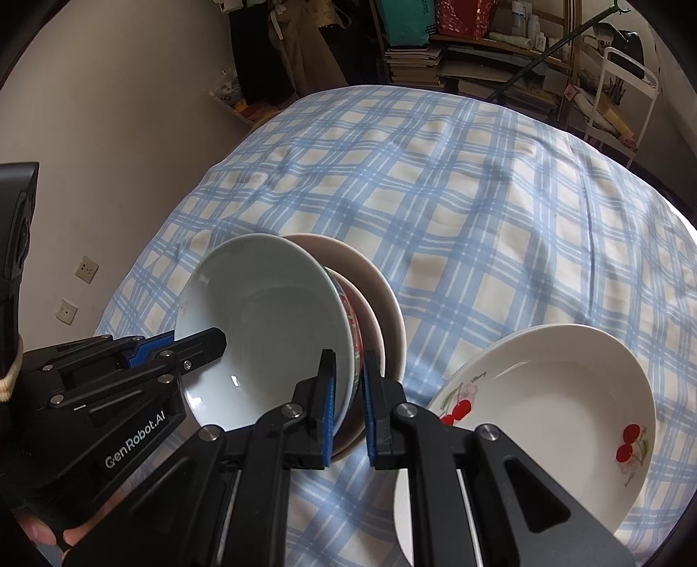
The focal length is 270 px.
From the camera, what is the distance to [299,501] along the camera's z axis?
0.451ft

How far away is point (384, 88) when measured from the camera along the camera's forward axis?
0.37 meters

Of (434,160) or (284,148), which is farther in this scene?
(284,148)

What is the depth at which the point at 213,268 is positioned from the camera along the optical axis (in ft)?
0.44

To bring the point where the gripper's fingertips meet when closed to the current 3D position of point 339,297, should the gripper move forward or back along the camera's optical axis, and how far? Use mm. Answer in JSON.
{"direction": "back", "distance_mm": 25}

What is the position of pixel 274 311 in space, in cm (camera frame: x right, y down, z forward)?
(-4.1, 1.2, 14.5)

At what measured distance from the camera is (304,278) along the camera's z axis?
12.8cm

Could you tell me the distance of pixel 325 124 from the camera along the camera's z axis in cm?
31.9

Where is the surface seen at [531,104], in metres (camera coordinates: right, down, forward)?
(0.631, -0.637, 0.591)

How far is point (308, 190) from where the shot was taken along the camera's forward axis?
0.810ft

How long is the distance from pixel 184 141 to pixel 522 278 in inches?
46.77

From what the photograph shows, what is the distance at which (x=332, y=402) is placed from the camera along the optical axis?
9.1cm

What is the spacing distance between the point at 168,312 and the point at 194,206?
17.4 cm

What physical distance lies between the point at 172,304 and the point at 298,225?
0.16 meters

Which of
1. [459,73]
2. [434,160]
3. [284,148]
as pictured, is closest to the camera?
[434,160]

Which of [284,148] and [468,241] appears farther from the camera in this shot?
[284,148]

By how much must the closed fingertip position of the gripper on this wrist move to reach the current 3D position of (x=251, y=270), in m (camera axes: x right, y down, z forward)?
(-0.053, -0.047, 0.009)

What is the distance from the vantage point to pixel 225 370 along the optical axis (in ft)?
0.48

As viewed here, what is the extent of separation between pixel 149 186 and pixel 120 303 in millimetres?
822

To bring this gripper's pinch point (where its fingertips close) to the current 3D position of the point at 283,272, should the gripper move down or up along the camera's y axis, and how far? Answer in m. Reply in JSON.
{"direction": "up", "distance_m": 0.045}

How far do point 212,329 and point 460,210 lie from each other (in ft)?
0.68

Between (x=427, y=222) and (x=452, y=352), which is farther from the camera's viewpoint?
(x=427, y=222)

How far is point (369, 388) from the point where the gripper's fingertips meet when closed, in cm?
3.8

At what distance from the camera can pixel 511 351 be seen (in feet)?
0.43

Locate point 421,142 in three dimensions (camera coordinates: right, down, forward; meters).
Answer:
(0.083, -0.164, 0.260)

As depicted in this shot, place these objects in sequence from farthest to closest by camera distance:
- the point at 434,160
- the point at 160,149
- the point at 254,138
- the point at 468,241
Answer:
the point at 160,149
the point at 254,138
the point at 434,160
the point at 468,241

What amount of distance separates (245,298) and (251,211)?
13.8 centimetres
